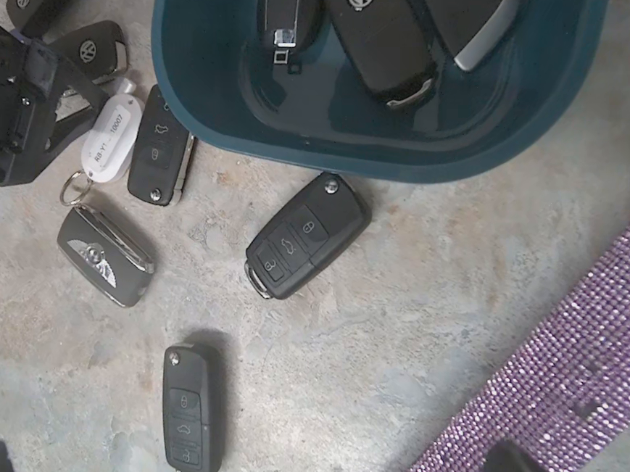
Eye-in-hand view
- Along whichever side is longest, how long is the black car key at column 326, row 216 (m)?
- Roughly 0.070 m.
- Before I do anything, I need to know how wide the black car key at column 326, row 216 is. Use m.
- Roughly 0.034 m.
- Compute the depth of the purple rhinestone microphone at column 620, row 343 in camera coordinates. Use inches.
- Roughly 6.5 in.
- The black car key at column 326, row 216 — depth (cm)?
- Roughly 23.5 cm.
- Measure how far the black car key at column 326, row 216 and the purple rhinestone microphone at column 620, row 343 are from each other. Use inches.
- Roughly 4.6 in.
